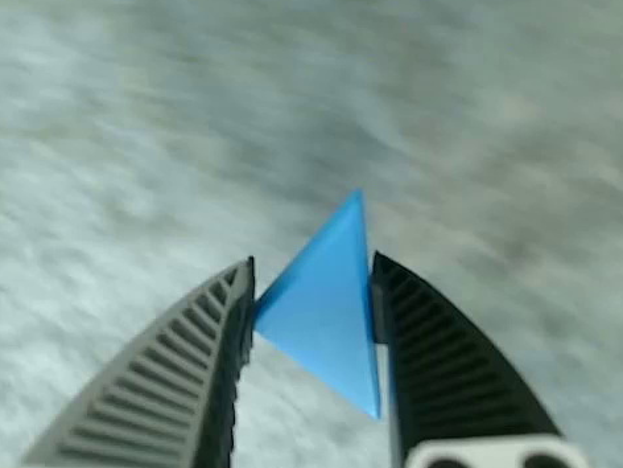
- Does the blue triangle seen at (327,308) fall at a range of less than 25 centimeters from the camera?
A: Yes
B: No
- A
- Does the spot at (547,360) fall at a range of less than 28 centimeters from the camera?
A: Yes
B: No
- A
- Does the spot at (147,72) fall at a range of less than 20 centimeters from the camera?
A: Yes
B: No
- A
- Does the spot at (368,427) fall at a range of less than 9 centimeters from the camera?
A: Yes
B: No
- B
